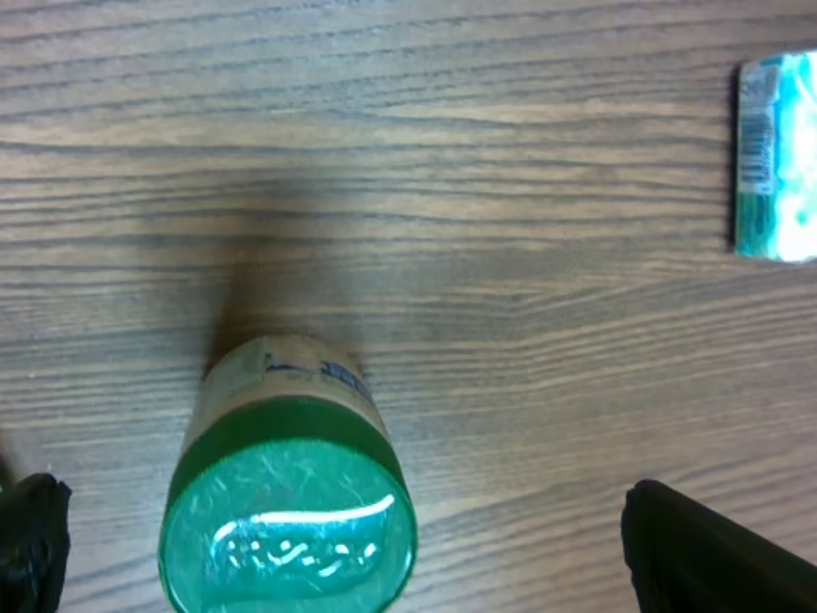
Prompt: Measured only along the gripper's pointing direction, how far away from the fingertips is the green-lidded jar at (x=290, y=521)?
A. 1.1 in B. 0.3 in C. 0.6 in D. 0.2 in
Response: A. 1.1 in

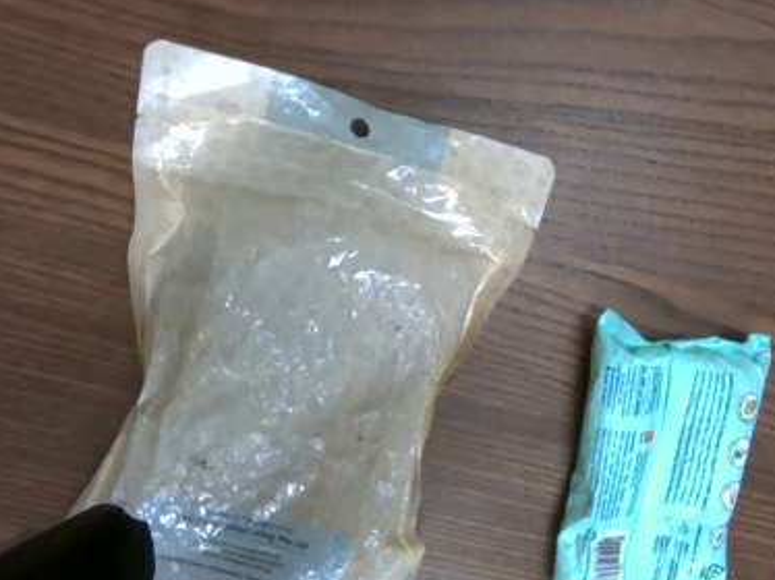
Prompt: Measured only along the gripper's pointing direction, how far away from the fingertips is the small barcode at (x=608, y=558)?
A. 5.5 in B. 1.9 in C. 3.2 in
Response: A. 5.5 in

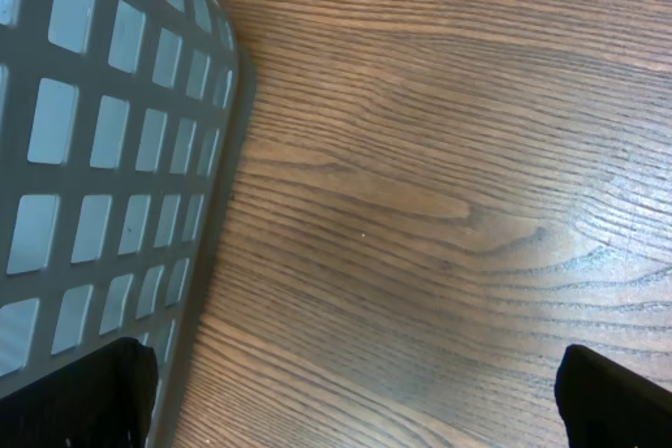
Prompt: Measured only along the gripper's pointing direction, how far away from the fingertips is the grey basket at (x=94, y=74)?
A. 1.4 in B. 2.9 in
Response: B. 2.9 in

